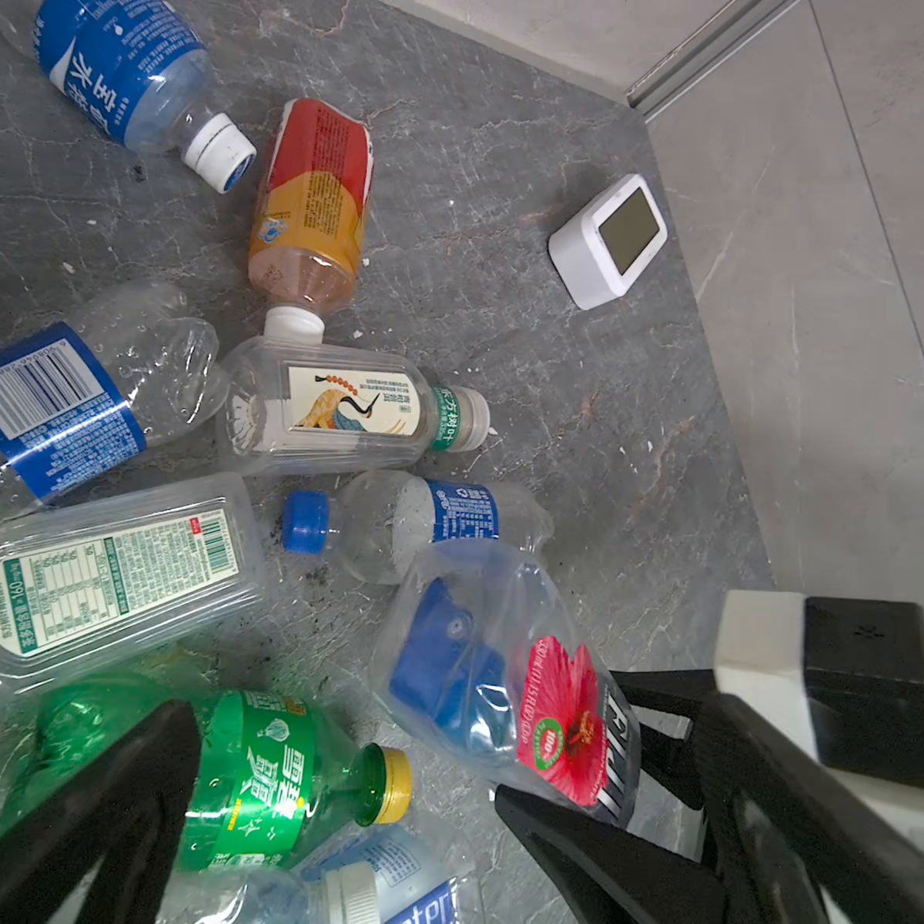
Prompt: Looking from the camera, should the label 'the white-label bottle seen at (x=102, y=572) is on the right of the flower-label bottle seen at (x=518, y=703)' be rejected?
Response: Yes.

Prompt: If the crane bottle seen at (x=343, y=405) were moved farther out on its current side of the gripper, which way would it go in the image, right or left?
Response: Left.

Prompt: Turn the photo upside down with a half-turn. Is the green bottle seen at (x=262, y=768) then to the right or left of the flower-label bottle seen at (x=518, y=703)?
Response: Right.

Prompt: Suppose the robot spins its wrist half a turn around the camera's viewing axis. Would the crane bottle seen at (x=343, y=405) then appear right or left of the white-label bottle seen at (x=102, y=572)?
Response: Left.

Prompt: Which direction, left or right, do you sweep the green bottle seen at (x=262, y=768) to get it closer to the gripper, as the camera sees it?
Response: Right.

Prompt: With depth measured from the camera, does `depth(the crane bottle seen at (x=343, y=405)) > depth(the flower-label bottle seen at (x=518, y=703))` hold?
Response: Yes.

